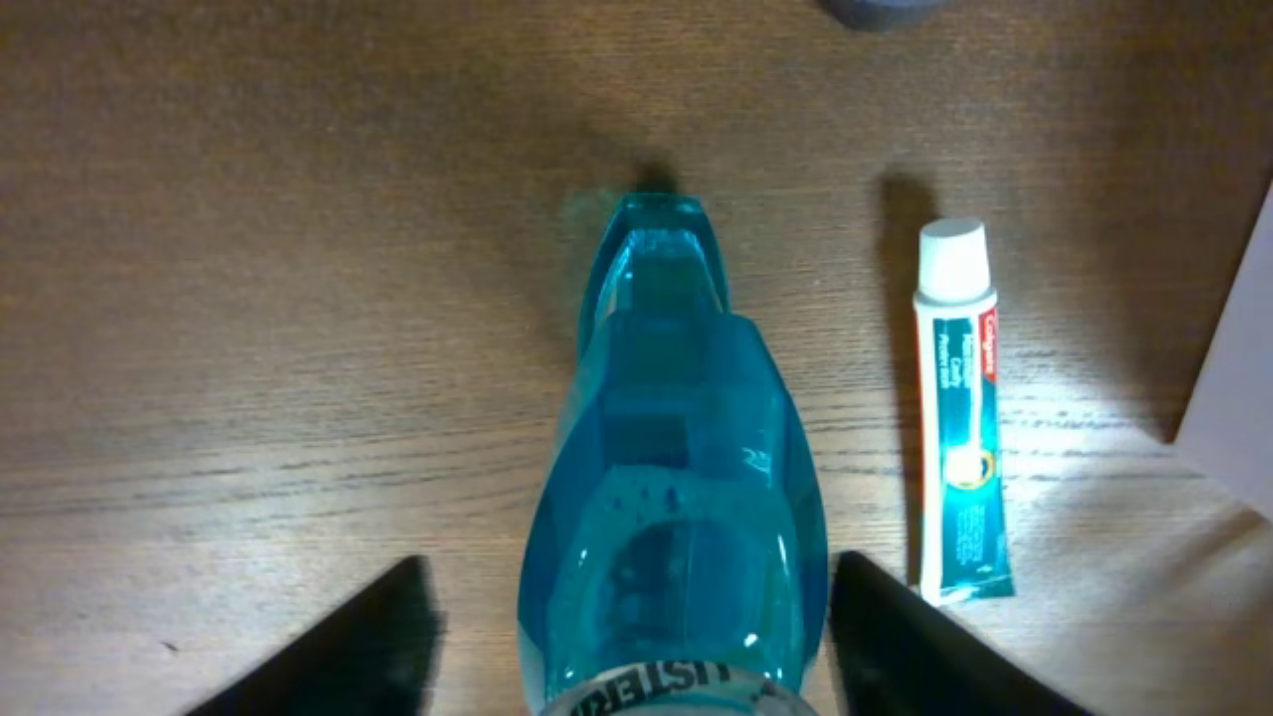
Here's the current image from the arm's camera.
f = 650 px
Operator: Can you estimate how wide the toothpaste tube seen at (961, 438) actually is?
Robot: 2.1 centimetres
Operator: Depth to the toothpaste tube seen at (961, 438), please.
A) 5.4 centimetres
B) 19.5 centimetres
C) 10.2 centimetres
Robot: B
